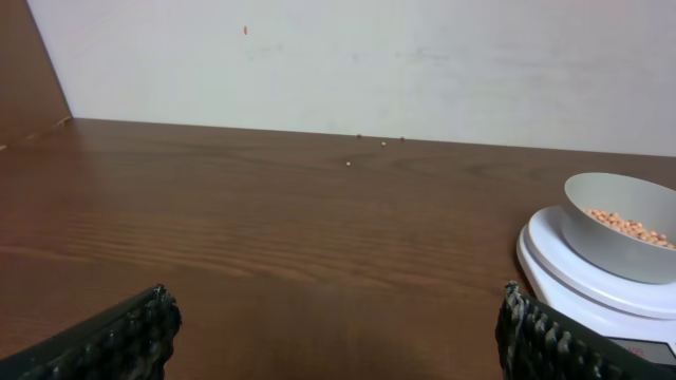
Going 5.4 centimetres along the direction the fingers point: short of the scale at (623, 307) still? Yes
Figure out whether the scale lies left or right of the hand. Right
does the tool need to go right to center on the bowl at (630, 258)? Yes
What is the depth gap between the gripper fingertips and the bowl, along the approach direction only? About 14.4 centimetres
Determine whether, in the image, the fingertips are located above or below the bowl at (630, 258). Below
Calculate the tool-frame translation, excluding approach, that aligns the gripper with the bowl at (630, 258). 22.5 centimetres right / 9.1 centimetres down
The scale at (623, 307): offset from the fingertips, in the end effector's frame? 22.3 centimetres right / 12.8 centimetres down / 12.9 centimetres forward
